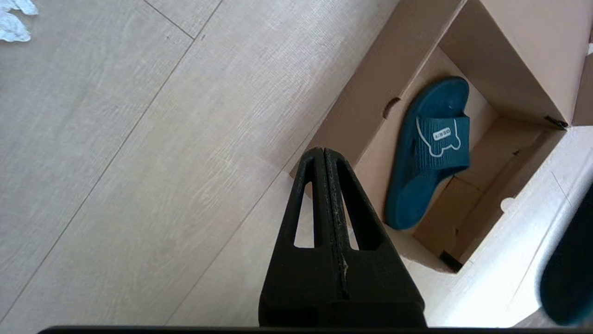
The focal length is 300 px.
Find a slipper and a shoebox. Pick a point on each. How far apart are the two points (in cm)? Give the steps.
Slipper: at (433, 143), depth ≈ 48.0 cm
Shoebox: at (511, 44), depth ≈ 40.1 cm
Difference across the image ≈ 14.3 cm
Depth difference = 48.0 − 40.1 = 7.9 cm
Total distance = √(difference across the image² + depth difference²) = √(14.3² + 7.9²) = 16.3 cm
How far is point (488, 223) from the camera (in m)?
0.498
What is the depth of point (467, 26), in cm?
41.1
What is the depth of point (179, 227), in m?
0.411
